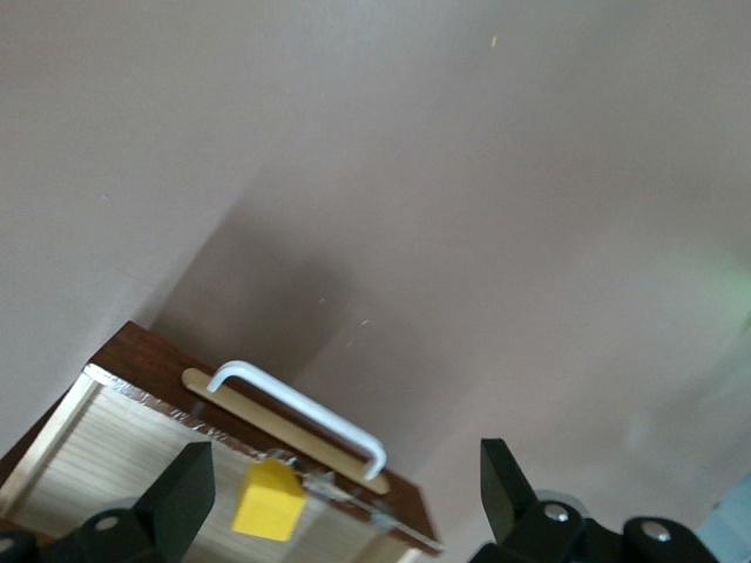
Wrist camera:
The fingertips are 337 mm off the floor.
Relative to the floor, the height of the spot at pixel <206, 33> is 0 mm.
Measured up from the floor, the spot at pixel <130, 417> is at 127 mm.
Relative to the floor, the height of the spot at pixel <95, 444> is 128 mm.
